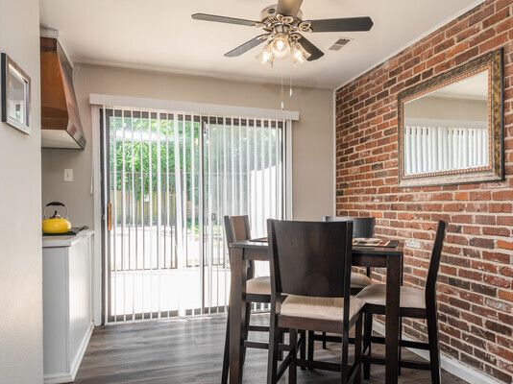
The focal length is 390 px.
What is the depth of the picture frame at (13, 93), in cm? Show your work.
Edges: (3, 52), (28, 135)
True size ~ 34.3 cm
Size in the image = sqrt((28 - 3)**2 + (135 - 52)**2) = 87 px
Distance = focal length * true size / size in the image = 390 * 34.3 / 87 = 153.8 cm
